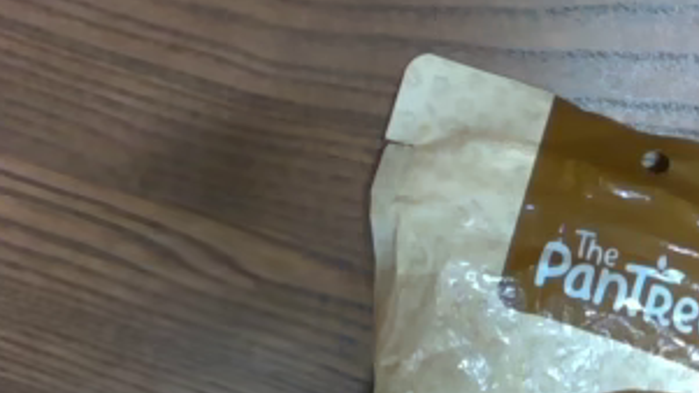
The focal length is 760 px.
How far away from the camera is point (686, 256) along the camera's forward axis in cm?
19.6

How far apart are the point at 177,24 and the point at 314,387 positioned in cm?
11.8

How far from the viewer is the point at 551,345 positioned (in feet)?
0.660

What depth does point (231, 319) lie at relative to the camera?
24.4 centimetres

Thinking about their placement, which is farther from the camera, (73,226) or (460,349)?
(73,226)

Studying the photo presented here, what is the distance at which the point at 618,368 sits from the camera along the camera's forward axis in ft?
0.647

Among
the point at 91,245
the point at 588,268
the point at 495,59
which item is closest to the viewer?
the point at 588,268

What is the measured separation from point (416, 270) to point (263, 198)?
57mm

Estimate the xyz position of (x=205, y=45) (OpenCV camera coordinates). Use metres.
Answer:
(-0.041, -0.044, 0.234)

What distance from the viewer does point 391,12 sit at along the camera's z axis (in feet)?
0.736

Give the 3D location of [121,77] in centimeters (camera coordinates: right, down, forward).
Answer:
(-6.7, -3.5, 23.9)

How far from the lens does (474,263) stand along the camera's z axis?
20.4 centimetres

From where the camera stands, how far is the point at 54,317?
25.2 cm

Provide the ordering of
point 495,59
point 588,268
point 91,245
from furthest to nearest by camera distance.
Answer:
point 91,245 > point 495,59 > point 588,268

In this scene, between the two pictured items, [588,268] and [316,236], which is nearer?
[588,268]

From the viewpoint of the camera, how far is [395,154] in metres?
0.222

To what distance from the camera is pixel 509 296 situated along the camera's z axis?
0.663 ft

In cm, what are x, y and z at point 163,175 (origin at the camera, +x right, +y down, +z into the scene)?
(-5.6, -0.6, 24.1)

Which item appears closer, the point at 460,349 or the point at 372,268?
the point at 460,349

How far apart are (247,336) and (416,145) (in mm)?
82

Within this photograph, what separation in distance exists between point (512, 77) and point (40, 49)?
5.53 inches

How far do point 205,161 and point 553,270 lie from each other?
110 millimetres

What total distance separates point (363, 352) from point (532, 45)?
10.8cm
